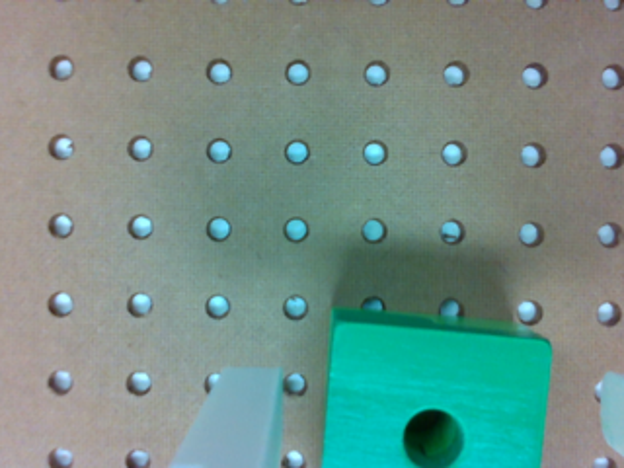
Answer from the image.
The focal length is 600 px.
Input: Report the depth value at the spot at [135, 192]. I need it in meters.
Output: 0.193
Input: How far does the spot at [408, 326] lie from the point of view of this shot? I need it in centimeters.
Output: 16.6
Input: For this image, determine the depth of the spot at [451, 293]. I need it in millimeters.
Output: 193
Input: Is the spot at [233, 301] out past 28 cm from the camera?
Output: no
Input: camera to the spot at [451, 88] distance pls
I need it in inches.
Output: 7.6
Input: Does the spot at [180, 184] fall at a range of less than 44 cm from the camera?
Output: yes
